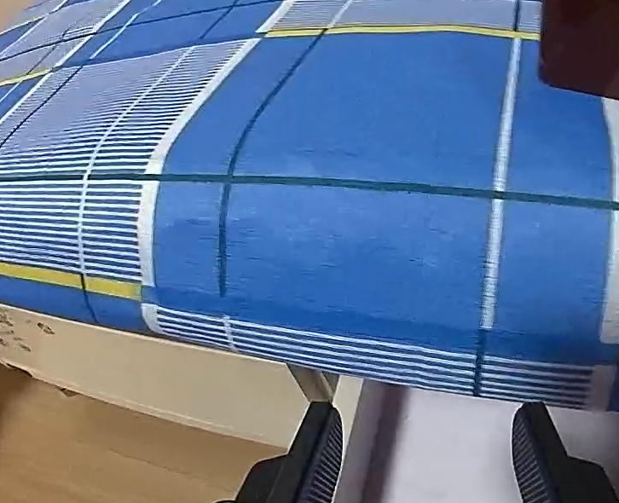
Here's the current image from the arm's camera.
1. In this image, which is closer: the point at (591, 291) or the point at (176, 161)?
The point at (591, 291).
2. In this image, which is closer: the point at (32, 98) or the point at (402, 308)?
The point at (402, 308).
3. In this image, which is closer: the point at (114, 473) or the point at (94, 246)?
The point at (94, 246).
